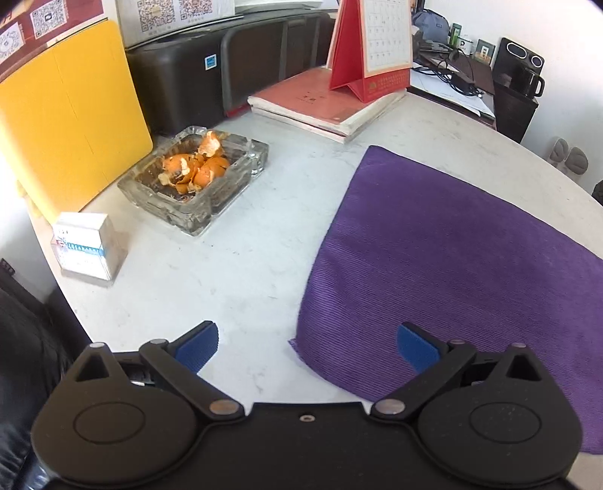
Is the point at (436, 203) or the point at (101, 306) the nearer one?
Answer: the point at (101, 306)
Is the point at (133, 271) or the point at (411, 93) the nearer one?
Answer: the point at (133, 271)
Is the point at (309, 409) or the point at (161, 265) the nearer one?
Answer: the point at (309, 409)
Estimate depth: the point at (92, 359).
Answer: around 0.073 m
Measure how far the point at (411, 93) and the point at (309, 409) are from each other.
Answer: around 0.645 m
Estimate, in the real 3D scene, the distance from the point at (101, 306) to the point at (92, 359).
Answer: around 0.212 m
